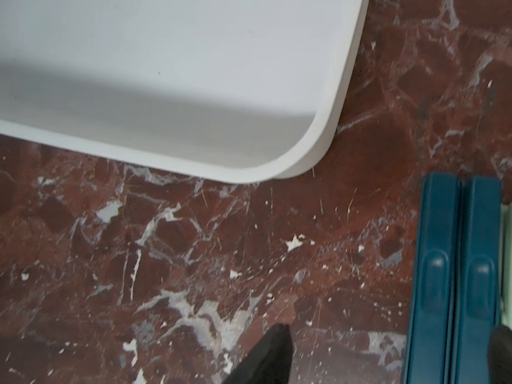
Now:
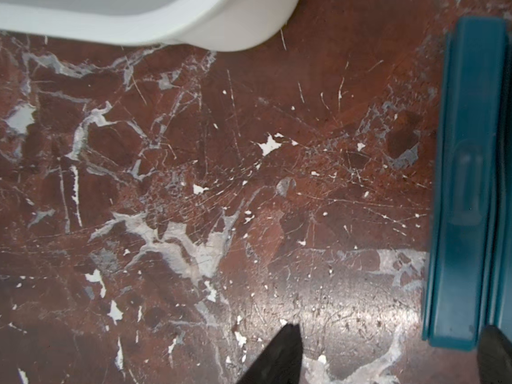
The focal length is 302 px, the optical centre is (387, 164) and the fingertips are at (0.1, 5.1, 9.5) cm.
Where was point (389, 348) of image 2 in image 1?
out of view
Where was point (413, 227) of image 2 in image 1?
[396, 314]
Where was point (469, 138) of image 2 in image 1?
[435, 249]
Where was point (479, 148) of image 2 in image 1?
[442, 256]
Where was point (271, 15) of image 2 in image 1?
[314, 159]
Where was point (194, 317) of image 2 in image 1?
out of view
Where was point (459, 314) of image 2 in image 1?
out of view
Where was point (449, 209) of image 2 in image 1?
[421, 299]
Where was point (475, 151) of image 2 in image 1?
[439, 258]
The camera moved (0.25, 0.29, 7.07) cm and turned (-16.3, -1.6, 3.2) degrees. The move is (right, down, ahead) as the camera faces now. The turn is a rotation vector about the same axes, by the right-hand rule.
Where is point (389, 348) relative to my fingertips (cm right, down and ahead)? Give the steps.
Same point in image 1: out of view, so can't triangulate
Depth by eye ~ 17.4 cm
Right of the camera ~ 0.1 cm
Down from the camera ~ 9.9 cm
From the fingertips = (right, down, depth) - fingertips = (0.1, 9.9, 17.4) - (0.1, 5.1, 9.5) = (0.0, 4.8, 7.9) cm
Between the fingers? no
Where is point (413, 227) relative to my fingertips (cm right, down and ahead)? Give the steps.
Same point in image 1: (396, 314)
Lens distortion: small, but non-square pixels can throw off triangulation
Depth by eye ~ 16.7 cm
Right of the camera ~ 1.4 cm
Down from the camera ~ 3.2 cm
From the fingertips = (right, down, depth) - fingertips = (1.4, 3.2, 16.7) - (0.1, 5.1, 9.5) = (1.3, -1.9, 7.2) cm
Between the fingers? no
